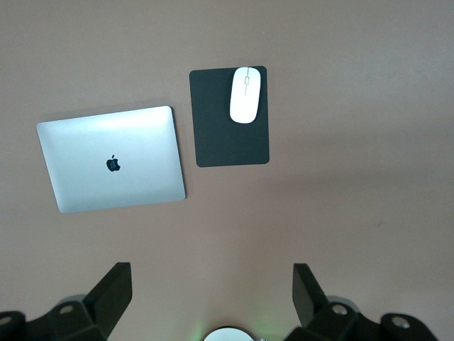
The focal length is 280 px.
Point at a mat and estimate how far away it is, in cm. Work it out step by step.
Position in the image: (230, 142)
Opposite edges: (227, 68), (232, 164)
Size in pixels = √((232 − 227)² + (164 − 68)²) = 96 px
Physical size ≈ 20.6 cm
Depth = focal length × physical size ÷ size in pixels = 280 × 20.6 ÷ 96 = 60.1 cm
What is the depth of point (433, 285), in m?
0.68
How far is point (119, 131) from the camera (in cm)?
60.3
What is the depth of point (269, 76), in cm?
58.0
